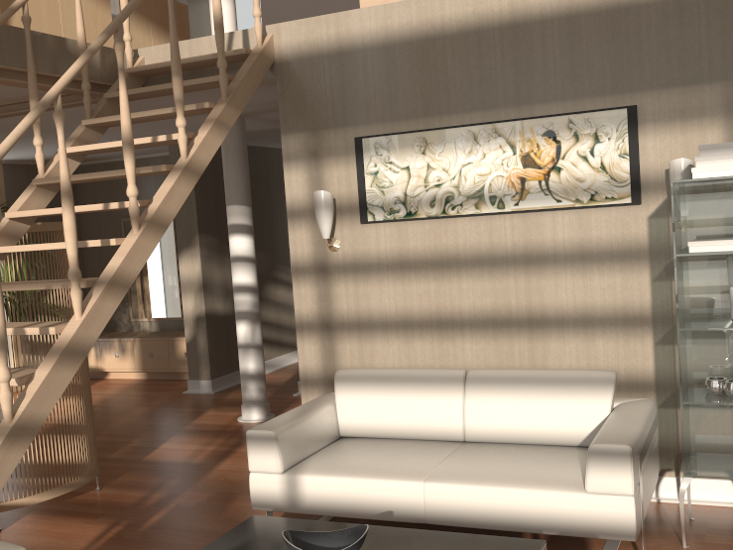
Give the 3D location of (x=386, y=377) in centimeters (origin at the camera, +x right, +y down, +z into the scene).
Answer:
(10, 53, 457)

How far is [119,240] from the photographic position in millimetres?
3938

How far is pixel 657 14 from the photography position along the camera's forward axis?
14.1 ft

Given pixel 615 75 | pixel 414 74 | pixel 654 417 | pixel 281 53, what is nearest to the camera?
pixel 654 417

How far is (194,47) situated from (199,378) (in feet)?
12.5

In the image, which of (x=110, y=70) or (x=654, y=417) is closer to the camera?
(x=654, y=417)

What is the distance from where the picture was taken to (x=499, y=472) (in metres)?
3.81

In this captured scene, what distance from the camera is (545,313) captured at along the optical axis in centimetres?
465

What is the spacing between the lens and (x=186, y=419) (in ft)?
23.5

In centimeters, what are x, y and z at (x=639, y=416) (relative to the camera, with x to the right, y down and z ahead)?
(120, 63, 388)

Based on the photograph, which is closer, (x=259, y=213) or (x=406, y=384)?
(x=406, y=384)

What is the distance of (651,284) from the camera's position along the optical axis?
14.5 feet

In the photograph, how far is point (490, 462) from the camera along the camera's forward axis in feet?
13.0

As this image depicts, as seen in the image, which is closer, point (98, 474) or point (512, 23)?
point (512, 23)

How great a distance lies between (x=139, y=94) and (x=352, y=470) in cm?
256

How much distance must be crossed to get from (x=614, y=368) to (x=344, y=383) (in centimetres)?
140

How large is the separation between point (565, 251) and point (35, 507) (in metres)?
3.34

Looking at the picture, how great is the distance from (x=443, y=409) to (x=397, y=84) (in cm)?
180

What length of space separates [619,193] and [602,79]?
0.58 metres

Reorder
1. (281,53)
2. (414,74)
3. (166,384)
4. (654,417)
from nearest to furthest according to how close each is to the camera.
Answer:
(654,417), (414,74), (281,53), (166,384)

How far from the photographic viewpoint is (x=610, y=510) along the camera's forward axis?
3487 millimetres

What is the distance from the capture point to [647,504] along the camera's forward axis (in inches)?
149

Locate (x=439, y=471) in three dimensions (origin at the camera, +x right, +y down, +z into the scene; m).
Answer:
(0.33, 0.87, 3.90)
